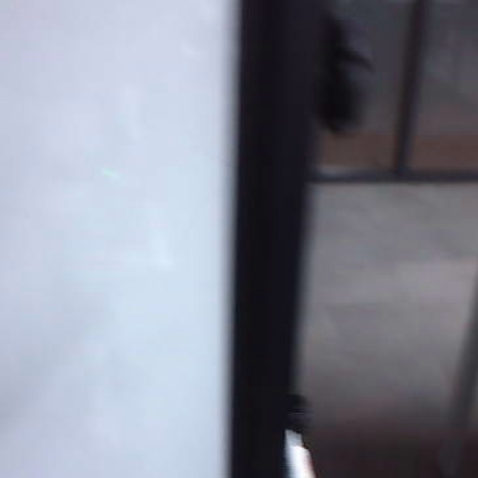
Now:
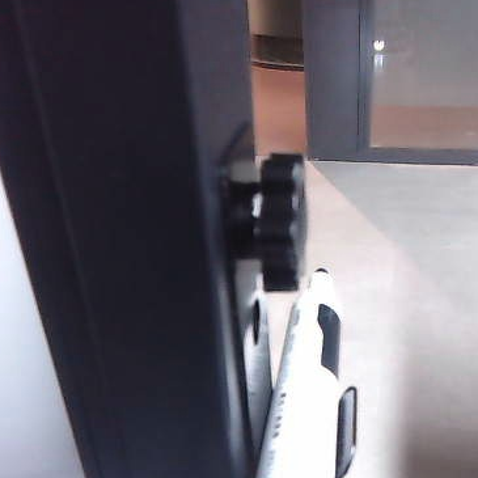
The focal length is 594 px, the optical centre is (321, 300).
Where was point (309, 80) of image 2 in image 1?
hidden
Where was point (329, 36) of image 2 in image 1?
hidden
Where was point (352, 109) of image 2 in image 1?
hidden
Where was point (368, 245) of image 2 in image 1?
hidden
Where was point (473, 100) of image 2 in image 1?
hidden
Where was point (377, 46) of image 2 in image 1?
hidden
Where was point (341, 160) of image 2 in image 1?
hidden
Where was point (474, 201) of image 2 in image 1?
hidden
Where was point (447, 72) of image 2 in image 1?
hidden
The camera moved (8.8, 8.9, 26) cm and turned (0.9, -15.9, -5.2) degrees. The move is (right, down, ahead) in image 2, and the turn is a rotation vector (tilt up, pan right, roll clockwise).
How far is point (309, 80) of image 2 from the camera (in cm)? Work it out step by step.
Match in image 1: hidden, so can't triangulate
Estimated depth ≈ 272.0 cm
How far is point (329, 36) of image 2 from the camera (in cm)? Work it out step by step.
Match in image 1: hidden, so can't triangulate
Estimated depth ≈ 261.6 cm
